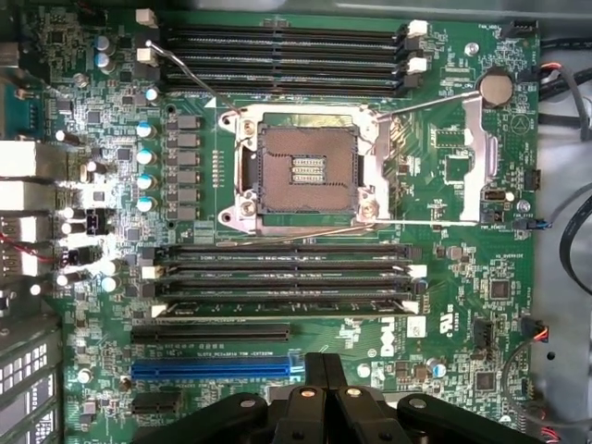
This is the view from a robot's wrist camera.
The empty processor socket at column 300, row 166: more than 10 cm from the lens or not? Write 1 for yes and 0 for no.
1
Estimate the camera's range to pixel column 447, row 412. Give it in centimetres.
9.4
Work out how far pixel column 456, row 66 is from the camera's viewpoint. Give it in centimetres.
22.0
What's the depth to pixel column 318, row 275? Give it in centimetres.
21.8
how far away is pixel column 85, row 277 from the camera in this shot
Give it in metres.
0.211
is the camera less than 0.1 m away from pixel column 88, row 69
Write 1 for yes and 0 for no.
0
